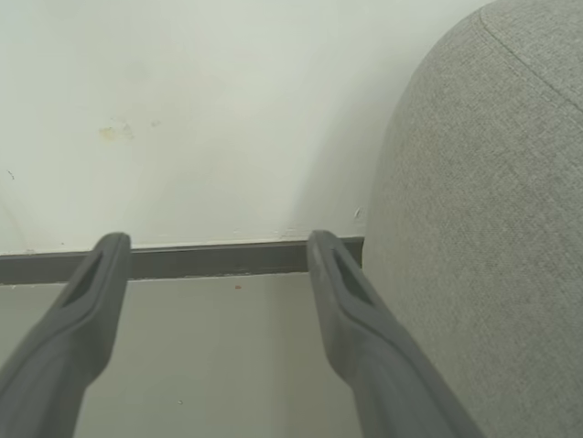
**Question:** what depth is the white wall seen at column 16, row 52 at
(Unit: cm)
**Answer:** 36.0 centimetres

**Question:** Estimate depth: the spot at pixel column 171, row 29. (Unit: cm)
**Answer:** 36.0 centimetres

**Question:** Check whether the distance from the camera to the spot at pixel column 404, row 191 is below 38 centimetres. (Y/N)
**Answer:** Y

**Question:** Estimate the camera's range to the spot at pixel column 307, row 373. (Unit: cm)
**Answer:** 44.6 centimetres

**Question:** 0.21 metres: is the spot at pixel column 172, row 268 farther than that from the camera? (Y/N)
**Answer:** Y

